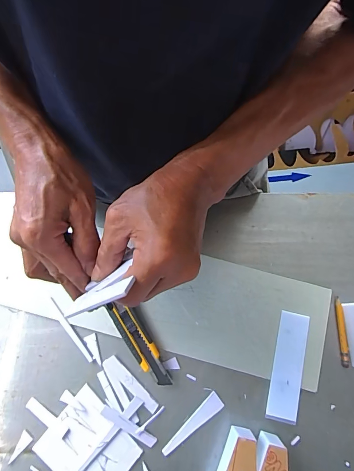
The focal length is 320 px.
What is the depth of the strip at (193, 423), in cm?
40.9
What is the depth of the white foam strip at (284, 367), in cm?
42.0
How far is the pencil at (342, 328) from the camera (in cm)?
43.5
